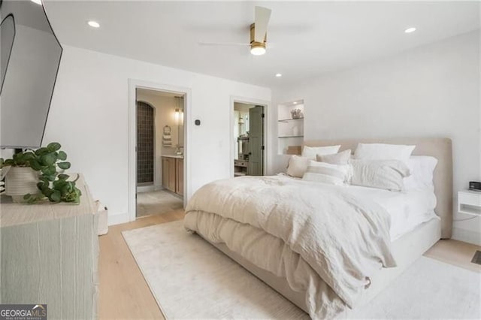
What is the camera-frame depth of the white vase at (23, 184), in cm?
93.4
